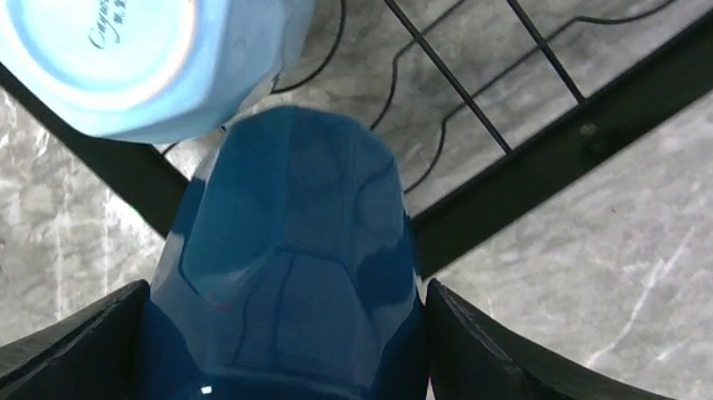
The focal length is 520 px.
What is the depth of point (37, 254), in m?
0.308
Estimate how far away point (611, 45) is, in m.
0.234
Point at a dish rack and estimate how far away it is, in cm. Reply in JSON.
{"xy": [593, 122], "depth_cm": 20.4}
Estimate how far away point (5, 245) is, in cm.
30.7
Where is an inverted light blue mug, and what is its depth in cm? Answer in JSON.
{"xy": [135, 23], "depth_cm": 11.7}
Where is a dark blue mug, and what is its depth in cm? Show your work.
Location: (281, 234)
Opposite edges: (145, 301), (426, 339)
Apparent span = sqrt((426 - 145)**2 + (339 - 301)**2) = 284 px
Physical span ~ 6.8 cm
Depth = focal length * physical span / apparent span = 520 * 6.8 / 284 = 12.5 cm
